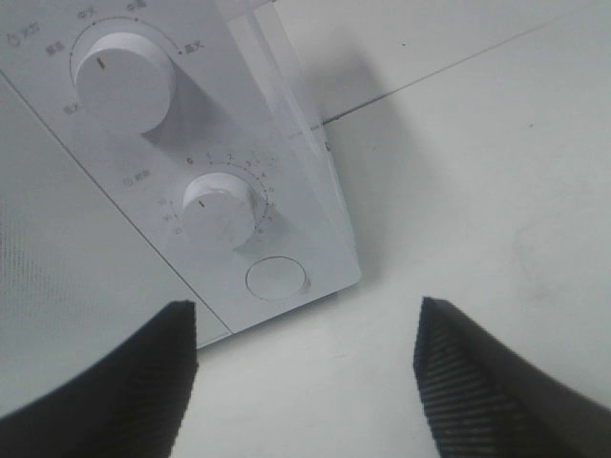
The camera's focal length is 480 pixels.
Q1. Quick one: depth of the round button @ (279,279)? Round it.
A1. Roughly 28cm.

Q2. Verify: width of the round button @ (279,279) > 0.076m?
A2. no

